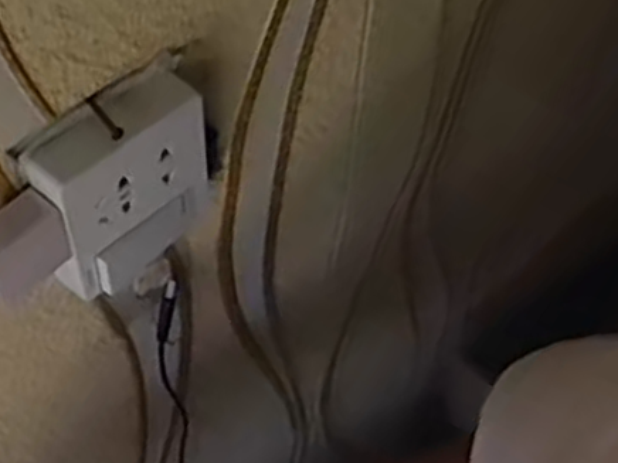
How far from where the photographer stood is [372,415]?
952 millimetres

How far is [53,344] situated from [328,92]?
8.58 inches

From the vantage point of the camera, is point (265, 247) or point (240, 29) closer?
point (240, 29)

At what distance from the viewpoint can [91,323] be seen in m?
0.548

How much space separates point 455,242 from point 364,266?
45.0 cm

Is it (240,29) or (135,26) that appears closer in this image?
(135,26)

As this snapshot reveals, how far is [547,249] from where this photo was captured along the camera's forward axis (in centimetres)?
124.9

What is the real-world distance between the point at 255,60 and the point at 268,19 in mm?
24

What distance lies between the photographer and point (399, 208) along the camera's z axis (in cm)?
77.8

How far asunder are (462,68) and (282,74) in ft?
0.705

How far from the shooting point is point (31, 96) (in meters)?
0.406

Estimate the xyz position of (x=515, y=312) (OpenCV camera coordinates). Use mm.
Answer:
(272, 108, 1324)

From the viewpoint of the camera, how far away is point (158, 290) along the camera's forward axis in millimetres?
562

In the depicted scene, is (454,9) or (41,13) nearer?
(41,13)

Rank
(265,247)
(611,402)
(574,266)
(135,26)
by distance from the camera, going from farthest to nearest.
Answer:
(574,266) > (265,247) > (135,26) > (611,402)

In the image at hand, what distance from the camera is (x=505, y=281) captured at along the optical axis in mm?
1285

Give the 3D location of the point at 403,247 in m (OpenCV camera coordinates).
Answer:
(0.079, 0.013, 0.831)

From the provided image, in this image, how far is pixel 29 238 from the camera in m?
0.429

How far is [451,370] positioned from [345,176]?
1.301ft

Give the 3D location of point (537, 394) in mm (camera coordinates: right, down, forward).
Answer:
(103, 74, 451)

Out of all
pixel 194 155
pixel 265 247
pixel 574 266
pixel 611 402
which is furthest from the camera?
pixel 574 266

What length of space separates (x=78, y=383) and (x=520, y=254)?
2.576 ft

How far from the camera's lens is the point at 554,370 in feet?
1.519
